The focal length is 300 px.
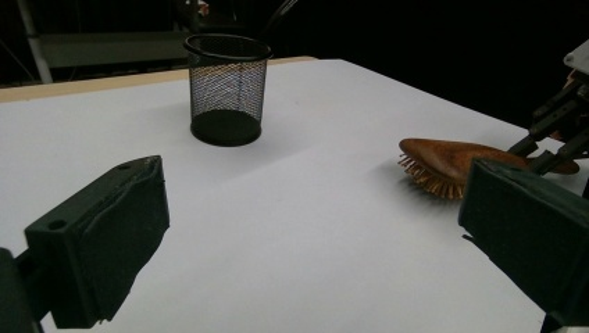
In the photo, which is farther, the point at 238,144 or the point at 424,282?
the point at 238,144

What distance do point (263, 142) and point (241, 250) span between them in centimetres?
16.0

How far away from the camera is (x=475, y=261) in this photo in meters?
0.25

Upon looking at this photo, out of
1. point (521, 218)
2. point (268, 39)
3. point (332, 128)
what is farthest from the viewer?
point (268, 39)

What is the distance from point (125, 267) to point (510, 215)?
3.73 inches

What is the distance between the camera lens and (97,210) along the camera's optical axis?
0.06 metres

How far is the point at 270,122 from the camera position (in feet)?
1.30

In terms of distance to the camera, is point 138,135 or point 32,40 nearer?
point 138,135

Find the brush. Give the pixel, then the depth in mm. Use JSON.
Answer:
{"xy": [452, 163], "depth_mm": 289}

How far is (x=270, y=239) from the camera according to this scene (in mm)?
234

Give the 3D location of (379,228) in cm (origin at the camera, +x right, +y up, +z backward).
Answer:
(7.4, -5.4, -26.3)

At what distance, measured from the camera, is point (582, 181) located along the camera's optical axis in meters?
0.40

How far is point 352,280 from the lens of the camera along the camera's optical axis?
0.21 meters

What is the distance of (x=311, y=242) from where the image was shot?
23.8cm

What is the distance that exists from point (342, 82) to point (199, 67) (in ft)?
1.15

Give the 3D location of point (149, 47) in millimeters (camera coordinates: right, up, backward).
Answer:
(-803, 658, -1658)

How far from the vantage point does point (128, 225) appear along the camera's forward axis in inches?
2.79

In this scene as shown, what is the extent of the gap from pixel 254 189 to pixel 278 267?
87mm
